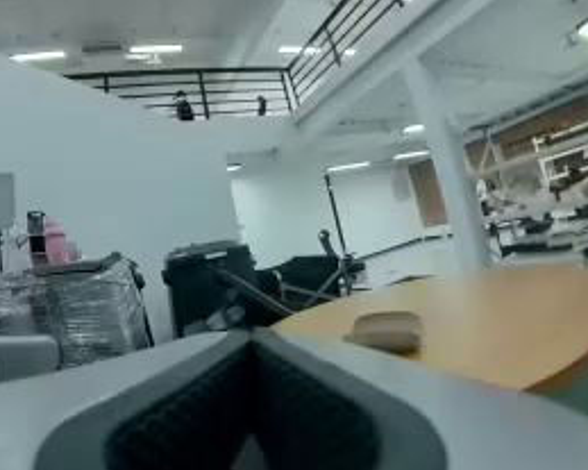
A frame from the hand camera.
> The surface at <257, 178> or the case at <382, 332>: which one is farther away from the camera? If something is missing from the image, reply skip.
surface at <257, 178>
